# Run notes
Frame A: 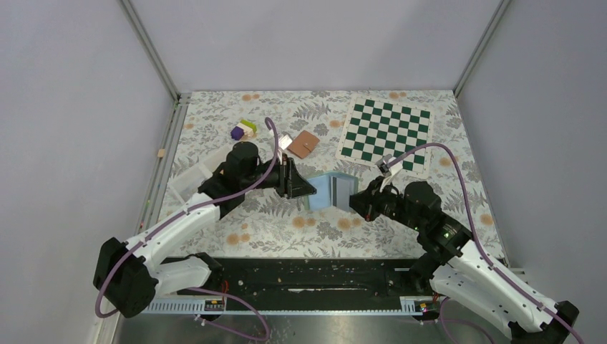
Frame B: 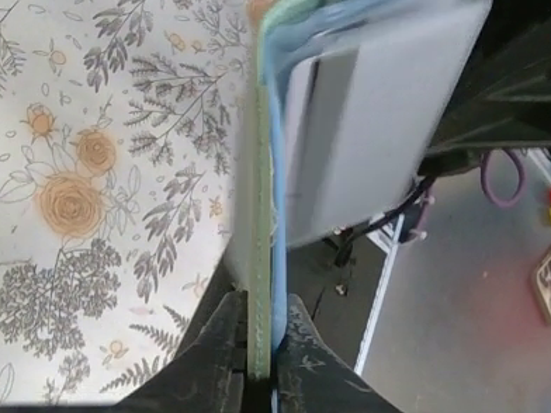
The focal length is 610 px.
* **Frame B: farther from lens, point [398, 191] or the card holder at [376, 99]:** point [398, 191]
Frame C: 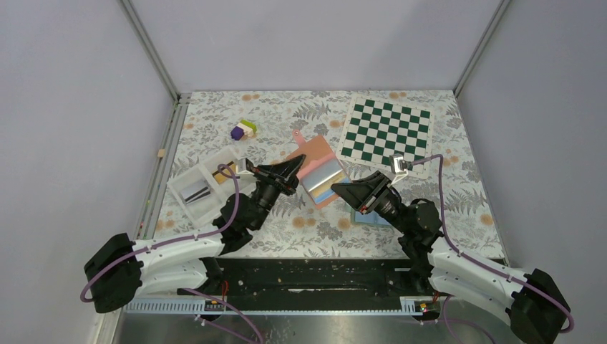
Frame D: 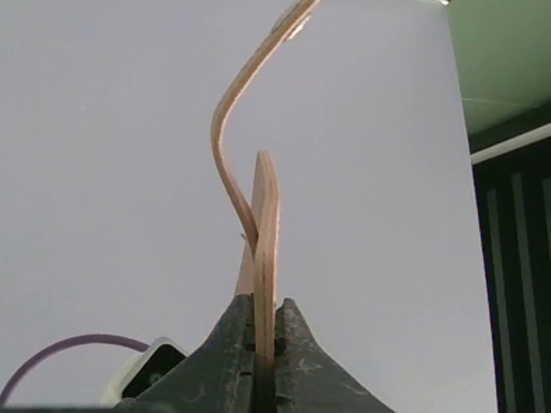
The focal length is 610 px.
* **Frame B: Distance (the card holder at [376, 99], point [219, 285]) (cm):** 28.4
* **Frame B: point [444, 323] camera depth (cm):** 59.2
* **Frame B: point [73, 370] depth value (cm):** 34.2
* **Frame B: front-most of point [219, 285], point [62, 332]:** point [62, 332]
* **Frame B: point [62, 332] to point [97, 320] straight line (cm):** 2.2
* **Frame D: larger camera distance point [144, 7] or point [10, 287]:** point [144, 7]
